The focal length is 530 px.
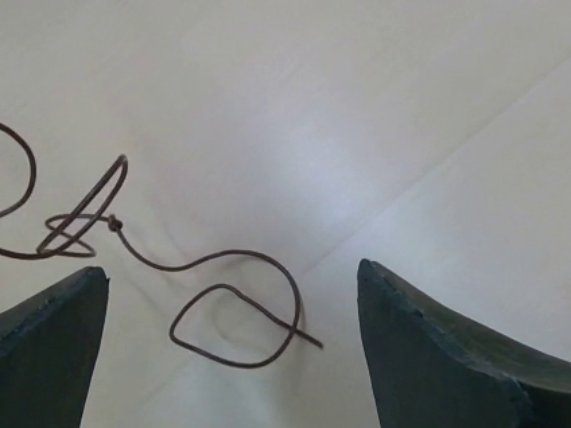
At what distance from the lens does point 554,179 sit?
195 mm

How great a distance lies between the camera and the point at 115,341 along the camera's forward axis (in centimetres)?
22.6

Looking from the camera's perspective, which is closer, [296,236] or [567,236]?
[567,236]

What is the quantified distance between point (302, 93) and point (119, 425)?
161 mm

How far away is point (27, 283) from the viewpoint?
0.249 m

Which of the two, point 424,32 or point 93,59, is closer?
point 424,32

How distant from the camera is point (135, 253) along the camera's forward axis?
235 mm

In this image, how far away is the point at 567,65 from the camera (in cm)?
20.6

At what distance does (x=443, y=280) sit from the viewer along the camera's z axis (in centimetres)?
19.6

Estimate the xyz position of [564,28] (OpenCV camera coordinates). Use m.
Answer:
(0.107, -0.071, 0.210)

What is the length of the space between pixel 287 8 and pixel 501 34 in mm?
95

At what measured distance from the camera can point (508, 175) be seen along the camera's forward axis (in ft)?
0.657

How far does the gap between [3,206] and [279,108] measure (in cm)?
15.4

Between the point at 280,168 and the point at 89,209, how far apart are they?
0.097 m

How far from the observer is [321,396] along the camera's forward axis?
0.196 meters

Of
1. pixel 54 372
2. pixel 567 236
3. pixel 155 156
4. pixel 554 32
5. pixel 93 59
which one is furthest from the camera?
pixel 93 59

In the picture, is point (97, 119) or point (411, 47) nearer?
point (411, 47)

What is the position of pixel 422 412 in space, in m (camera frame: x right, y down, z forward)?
(0.024, 0.036, 0.097)

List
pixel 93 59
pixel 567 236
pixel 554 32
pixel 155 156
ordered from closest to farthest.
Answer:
1. pixel 567 236
2. pixel 554 32
3. pixel 155 156
4. pixel 93 59

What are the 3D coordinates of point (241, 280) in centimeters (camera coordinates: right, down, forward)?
(-1.8, 2.7, 21.8)

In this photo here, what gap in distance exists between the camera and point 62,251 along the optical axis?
248mm

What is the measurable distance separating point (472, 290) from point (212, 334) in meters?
0.101

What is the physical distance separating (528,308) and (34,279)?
0.213m
